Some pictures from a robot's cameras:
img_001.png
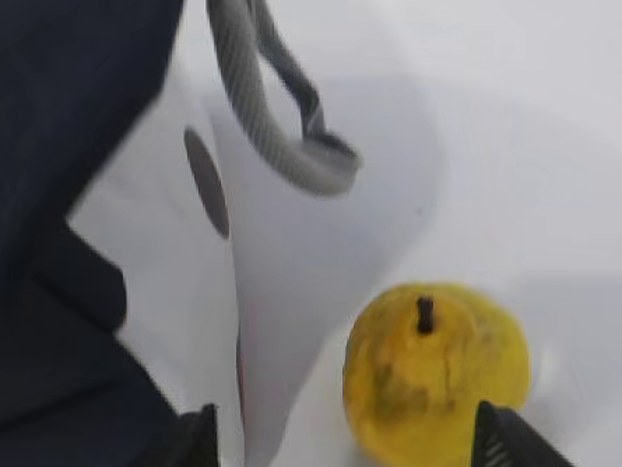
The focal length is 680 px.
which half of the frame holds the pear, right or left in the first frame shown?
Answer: Right.
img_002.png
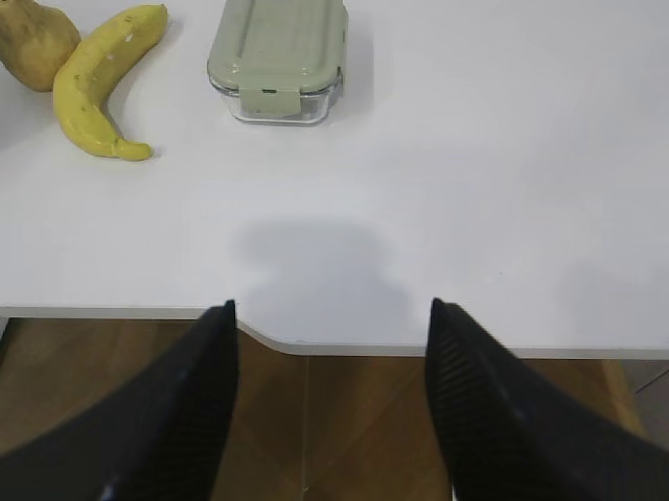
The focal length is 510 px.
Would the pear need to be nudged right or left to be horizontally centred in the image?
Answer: Right.
